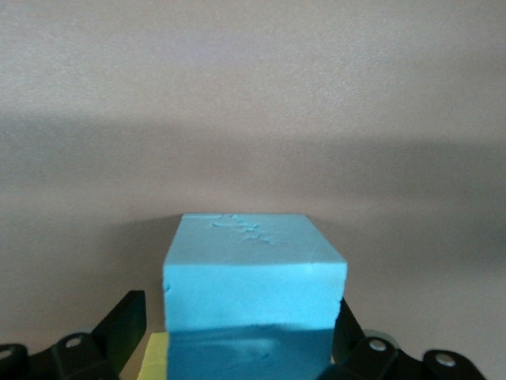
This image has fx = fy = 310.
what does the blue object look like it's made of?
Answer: looks like foam
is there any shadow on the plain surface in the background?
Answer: yes, there is
For a straight-on approach to the spot at pixel (155, 358), what lateral and vertical repositioning does the gripper need first?
Answer: Correction is 1.5 inches to the left and 0.7 inches down.
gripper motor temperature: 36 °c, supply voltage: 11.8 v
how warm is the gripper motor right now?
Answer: the gripper motor is at 36 °c.
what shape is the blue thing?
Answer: it's a block shape, kind of like a cube.
